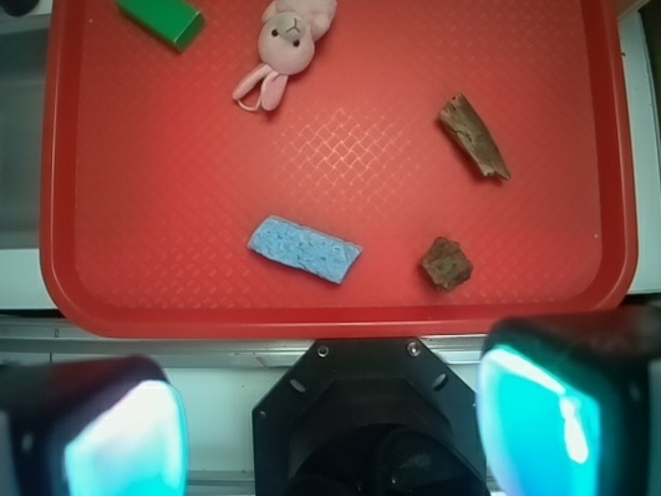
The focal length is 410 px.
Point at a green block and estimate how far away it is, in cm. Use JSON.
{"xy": [158, 10], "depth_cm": 27.3}
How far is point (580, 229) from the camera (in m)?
0.287
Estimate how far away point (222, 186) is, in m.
0.282
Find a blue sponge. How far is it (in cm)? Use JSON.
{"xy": [304, 249], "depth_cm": 27.0}
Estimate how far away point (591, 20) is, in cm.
29.0
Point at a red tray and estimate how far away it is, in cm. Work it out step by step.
Location: (81, 303)
Edge pixels: (42, 134), (628, 134)
Apparent size = 628 - 42 = 586 px
True size ≈ 40.5 cm
Depth = focal length · true size / apparent size = 410 · 40.5 / 586 = 28.3 cm
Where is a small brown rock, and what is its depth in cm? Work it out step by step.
Location: (446, 262)
Edge pixels: (432, 244), (459, 286)
Apparent size = √((459 - 432)² + (286 - 244)²) = 50 px
True size ≈ 3.3 cm
Depth = focal length · true size / apparent size = 410 · 3.3 / 50 = 27.1 cm
